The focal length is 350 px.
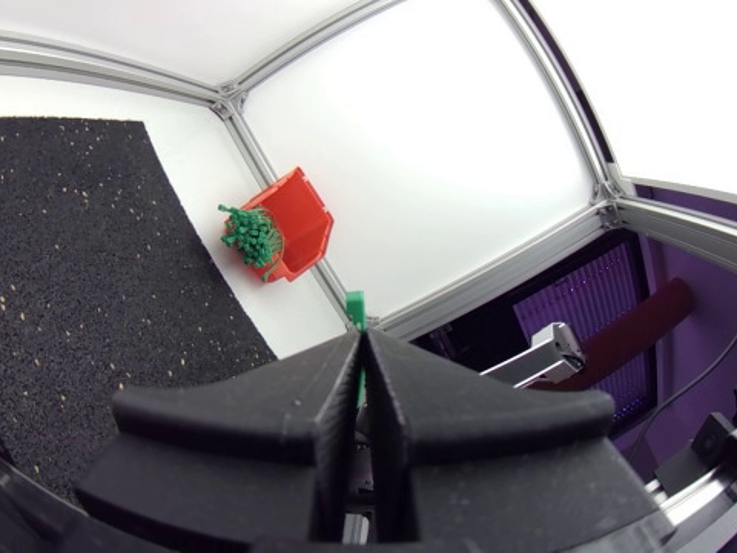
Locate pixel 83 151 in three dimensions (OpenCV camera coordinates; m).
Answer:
(-0.336, -0.140, 0.288)

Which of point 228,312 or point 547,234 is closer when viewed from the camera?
point 228,312

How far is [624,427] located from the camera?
270.6cm

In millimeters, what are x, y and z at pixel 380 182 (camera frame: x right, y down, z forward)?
(28, -222, 800)

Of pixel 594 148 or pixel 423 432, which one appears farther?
pixel 594 148

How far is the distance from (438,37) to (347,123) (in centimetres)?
31.0

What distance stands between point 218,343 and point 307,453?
1.349ft

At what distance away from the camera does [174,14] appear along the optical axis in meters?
0.369

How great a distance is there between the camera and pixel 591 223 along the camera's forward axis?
0.749 meters

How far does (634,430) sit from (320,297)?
3.718 m

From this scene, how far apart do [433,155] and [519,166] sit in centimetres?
21.5

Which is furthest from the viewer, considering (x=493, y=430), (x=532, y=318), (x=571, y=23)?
(x=532, y=318)

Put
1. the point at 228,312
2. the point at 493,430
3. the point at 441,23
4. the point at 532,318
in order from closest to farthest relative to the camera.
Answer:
the point at 493,430 < the point at 228,312 < the point at 441,23 < the point at 532,318

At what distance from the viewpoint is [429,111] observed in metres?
0.735

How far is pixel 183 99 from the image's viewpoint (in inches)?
22.72

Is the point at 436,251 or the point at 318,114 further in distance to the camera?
the point at 436,251

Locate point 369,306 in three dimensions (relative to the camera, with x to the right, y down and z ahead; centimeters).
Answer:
(0.2, 7.7, 89.7)

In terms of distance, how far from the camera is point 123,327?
275 millimetres

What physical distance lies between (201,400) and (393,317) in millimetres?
840

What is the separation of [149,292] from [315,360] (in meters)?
0.341

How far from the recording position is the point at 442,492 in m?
0.035

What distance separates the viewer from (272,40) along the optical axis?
63.7 cm

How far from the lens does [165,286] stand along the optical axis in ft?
1.173
